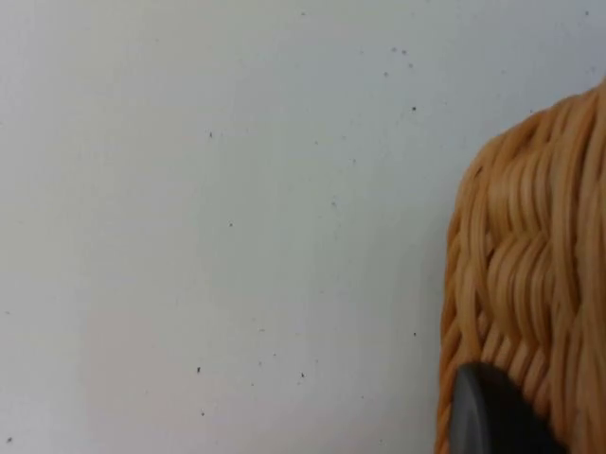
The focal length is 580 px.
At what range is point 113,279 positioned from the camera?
0.17 metres

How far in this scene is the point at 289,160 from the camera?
7.20 inches

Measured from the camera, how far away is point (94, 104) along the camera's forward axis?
0.16 m

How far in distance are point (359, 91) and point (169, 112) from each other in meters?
0.06

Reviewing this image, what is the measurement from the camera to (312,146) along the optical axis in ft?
0.61

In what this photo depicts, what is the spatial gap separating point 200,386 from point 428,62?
0.13 m

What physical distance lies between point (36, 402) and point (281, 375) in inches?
2.80

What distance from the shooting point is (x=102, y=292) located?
0.17 meters

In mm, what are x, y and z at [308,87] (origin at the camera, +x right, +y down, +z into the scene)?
(0, -47, 183)

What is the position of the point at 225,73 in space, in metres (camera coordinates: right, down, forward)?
(-0.024, -0.049, 0.175)

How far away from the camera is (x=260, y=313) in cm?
18.3

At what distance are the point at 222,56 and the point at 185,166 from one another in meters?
0.04

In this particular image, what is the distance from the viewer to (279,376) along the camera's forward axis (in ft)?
0.61

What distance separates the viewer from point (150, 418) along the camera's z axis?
0.17 m

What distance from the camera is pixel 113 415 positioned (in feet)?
0.56

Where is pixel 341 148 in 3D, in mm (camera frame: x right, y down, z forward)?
(11, -29, 189)

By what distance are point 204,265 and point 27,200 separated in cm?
5.1
